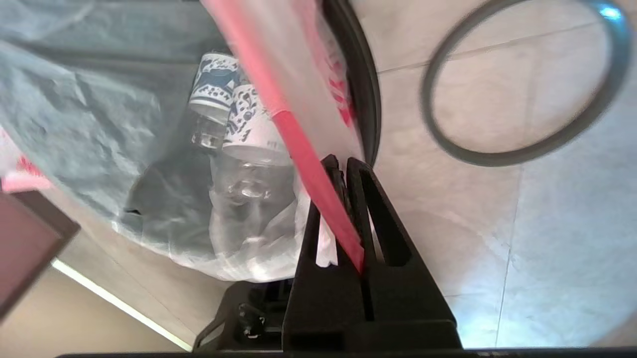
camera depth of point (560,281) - 724 mm.
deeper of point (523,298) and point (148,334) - Point (148,334).
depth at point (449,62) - 435 mm.
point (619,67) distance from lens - 412 mm.
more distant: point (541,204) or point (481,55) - Point (541,204).
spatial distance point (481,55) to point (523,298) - 647 mm.
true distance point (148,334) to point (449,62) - 1174 mm.
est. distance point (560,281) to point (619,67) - 519 mm.
